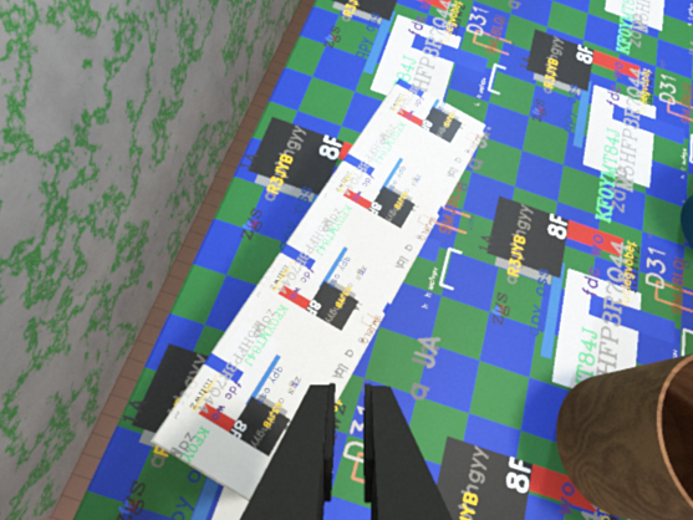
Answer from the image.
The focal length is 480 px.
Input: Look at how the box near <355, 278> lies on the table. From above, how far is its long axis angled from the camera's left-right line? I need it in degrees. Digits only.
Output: 61
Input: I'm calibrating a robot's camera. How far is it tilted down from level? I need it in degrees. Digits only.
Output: 67
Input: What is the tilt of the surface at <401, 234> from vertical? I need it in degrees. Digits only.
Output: 90
